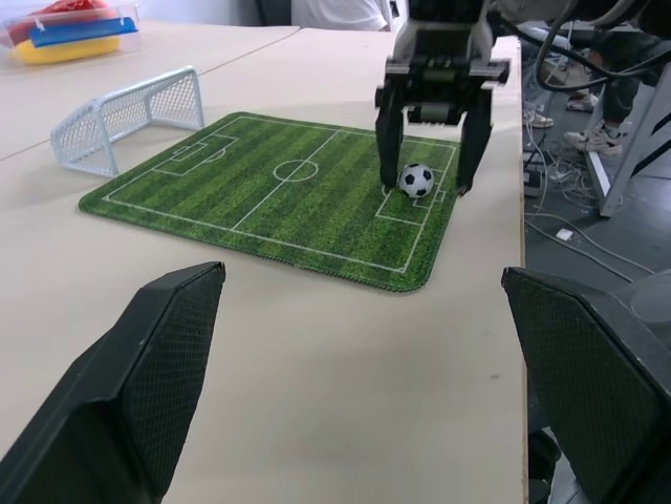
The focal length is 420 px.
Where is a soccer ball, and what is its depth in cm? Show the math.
Pixel: (415, 183)
Opposite edges: (399, 181), (433, 181)
Size in the image = 433 - 399 = 34 px
Actual size ≈ 2.2 cm
Depth = focal length · actual size / size in the image = 420 · 2.2 / 34 = 27.2 cm
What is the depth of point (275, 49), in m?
0.655
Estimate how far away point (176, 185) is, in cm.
29.0
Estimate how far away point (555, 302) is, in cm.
8.1
